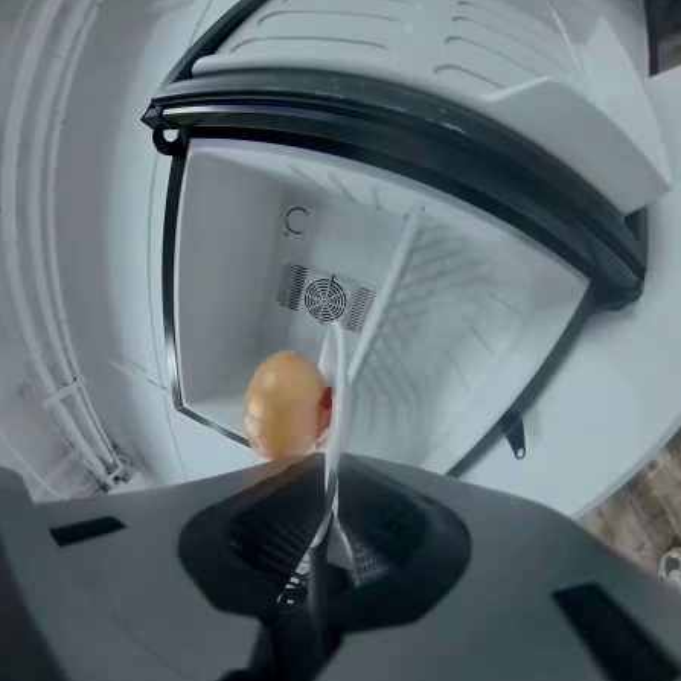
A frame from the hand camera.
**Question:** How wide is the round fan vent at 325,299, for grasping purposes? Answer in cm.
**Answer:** Approximately 7.7 centimetres.

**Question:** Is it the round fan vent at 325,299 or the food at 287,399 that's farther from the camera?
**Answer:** The round fan vent.

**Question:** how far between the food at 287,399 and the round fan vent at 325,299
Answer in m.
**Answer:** Just about 0.303 metres.

